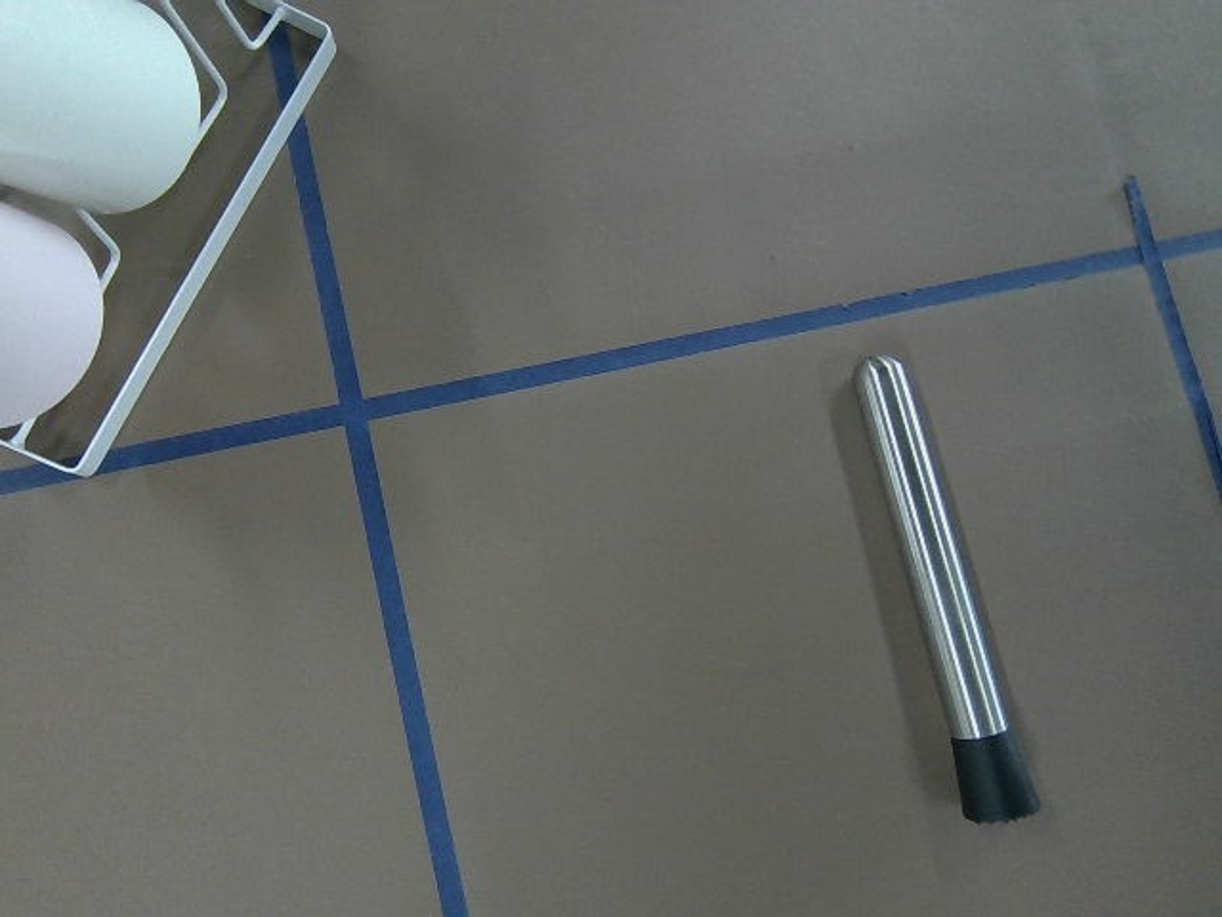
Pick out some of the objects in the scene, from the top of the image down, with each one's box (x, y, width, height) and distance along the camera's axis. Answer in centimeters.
- white cylinder: [0, 0, 200, 212]; 27.3 cm
- white cylinder: [0, 204, 103, 224]; 27.5 cm
- silver metal tube: [855, 355, 153, 384]; 39.4 cm

